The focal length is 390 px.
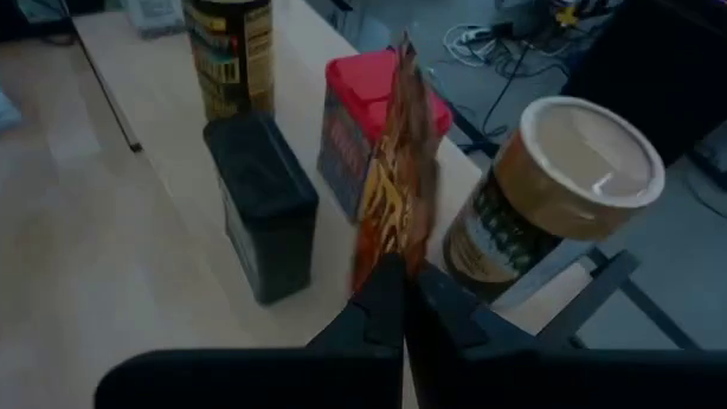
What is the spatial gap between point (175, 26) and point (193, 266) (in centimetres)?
21.0

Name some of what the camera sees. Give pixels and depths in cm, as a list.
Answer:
- tan cylinder (540, 195): 14.5 cm
- flat amber-orange spice packet (392, 184): 11.6 cm

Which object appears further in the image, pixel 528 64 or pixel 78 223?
pixel 528 64

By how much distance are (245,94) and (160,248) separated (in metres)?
0.206

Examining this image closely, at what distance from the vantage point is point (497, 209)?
16.9 centimetres

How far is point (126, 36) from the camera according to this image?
1.014 ft

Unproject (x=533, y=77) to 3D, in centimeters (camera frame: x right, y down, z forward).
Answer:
(90.0, -67.1, 202.2)

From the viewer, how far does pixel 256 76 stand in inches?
9.39

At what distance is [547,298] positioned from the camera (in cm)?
23.8

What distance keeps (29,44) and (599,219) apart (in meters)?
0.661

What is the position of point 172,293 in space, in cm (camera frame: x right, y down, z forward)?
(-17.2, 8.0, 34.6)

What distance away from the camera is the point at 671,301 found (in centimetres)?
134.6

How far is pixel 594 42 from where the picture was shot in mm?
1673

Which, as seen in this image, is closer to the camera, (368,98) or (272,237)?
(272,237)

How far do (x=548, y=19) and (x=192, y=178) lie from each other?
101.28 inches

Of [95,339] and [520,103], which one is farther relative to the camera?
[520,103]

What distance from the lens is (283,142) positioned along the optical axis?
166 mm

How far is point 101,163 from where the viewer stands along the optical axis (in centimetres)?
41.0
